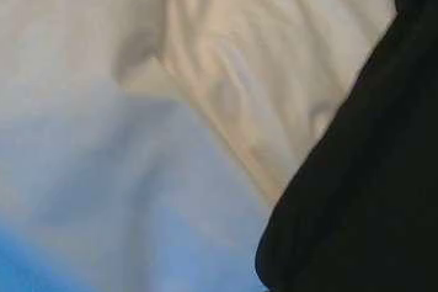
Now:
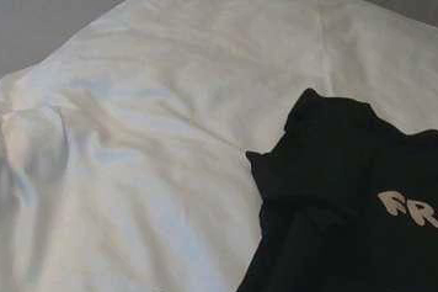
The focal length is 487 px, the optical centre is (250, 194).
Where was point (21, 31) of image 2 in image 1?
out of view
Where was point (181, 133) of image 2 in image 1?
out of view
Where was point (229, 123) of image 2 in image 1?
out of view
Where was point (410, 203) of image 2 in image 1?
out of view
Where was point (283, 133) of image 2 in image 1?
out of view
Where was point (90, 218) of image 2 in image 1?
out of view
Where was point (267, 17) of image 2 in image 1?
out of view
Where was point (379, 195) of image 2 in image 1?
out of view
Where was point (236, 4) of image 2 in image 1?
out of view
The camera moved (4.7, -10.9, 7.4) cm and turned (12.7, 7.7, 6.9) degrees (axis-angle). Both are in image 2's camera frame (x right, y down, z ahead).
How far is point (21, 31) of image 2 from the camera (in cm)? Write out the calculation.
In image 1: out of view, so can't triangulate
Depth by eye: about 112.2 cm
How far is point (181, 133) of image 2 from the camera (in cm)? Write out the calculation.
In image 1: out of view, so can't triangulate
Depth by eye: about 53.4 cm
